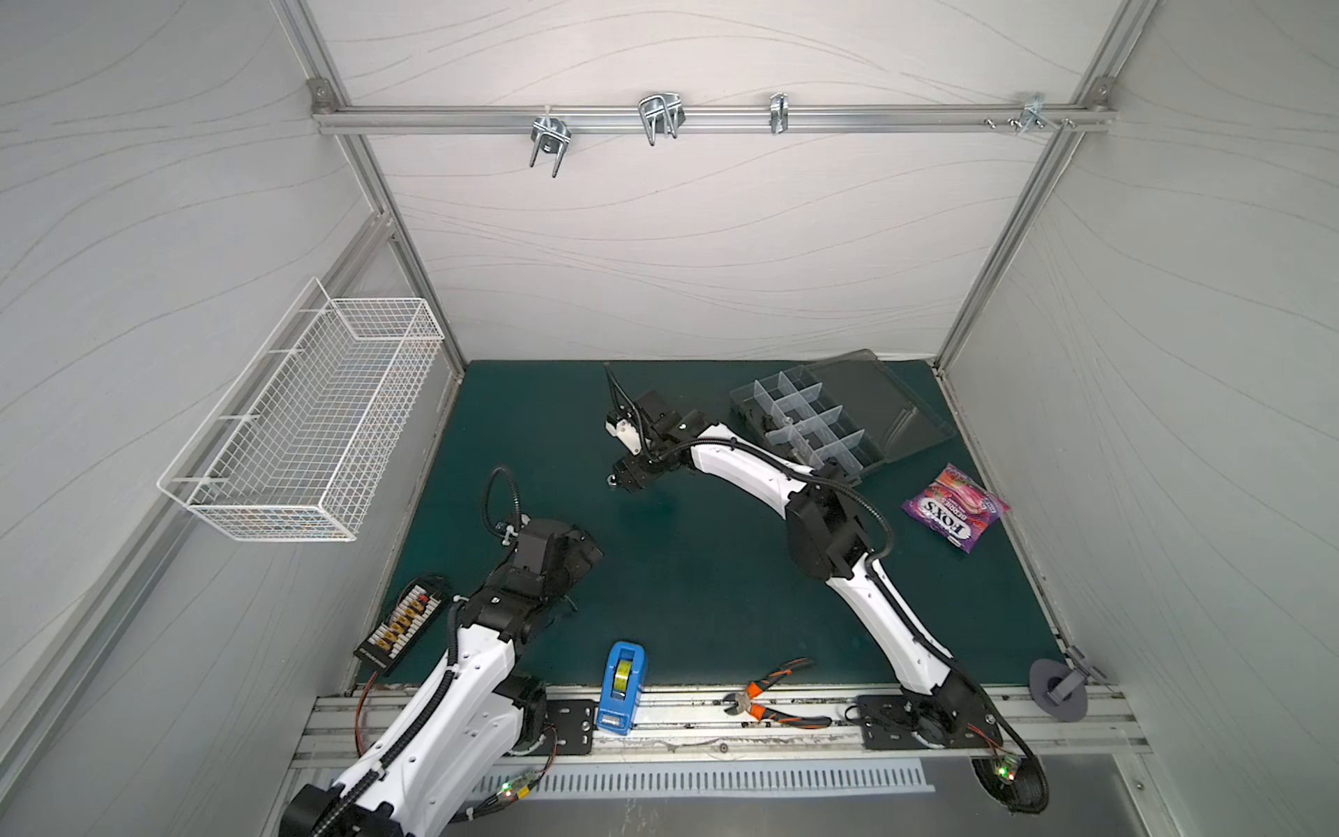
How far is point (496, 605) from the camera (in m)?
0.592
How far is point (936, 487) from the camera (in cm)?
99.6
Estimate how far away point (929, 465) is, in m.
1.048
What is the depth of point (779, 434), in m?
1.051
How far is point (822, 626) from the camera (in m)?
0.838
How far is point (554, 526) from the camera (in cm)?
67.9
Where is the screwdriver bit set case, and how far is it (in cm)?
(420, 598), 86.5 cm
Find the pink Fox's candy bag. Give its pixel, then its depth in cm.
(958, 508), 96.6 cm
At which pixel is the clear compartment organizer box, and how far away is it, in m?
(853, 413), 1.099 m
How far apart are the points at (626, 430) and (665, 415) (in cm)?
13.8
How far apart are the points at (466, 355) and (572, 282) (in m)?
0.371
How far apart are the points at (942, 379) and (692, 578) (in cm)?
83.1
